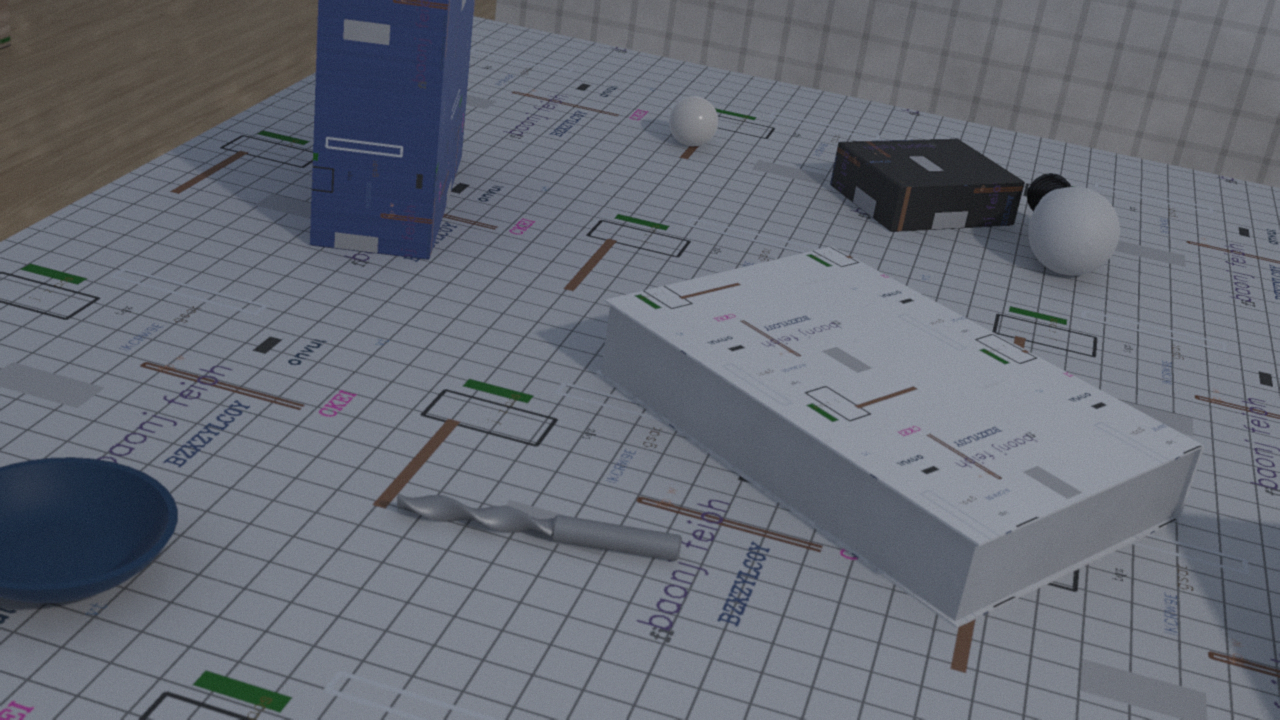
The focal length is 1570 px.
I'd like to know which is nearer the camera: the surface at 691,87 or the surface at 871,209.
=> The surface at 871,209
does the bowl located at 78,527 exceed 800 millimetres in distance from the camera
Write 1 for yes and 0 for no.
=> 0
Distance of the box located at 926,184 from the lens in millimeters?
=> 867 millimetres
For this image, determine the depth of the surface at 879,255. Answer in millimeters.
=> 841 millimetres
